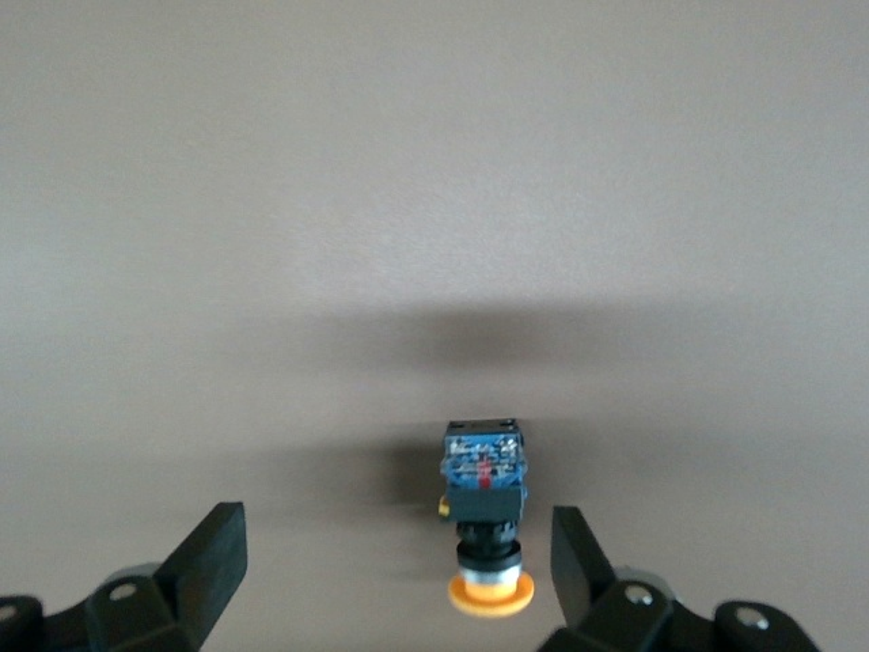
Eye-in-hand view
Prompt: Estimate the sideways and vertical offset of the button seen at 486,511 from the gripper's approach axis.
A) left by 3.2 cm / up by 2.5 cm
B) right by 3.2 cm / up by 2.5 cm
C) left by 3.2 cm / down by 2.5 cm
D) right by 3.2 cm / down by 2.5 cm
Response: D) right by 3.2 cm / down by 2.5 cm

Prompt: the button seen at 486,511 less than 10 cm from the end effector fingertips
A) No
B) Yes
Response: B) Yes

